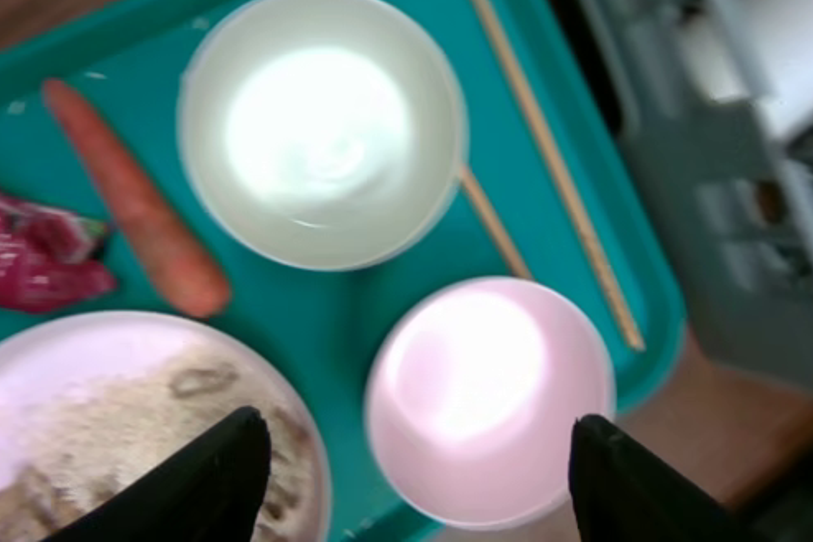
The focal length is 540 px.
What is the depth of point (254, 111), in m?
0.25
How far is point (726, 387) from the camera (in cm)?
33.2
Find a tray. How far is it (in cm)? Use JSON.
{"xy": [311, 318], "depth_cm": 27.7}
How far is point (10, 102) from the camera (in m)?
0.24
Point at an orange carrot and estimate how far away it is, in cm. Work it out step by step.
Location: (186, 277)
Endpoints: (42, 93), (214, 312)
Apparent size = sqrt((214 - 42)^2 + (312 - 93)^2) = 278 px
Physical size: about 12.6 cm
Distance from the camera = focal length * physical size / apparent size = 540 * 12.6 / 278 = 24.5 cm
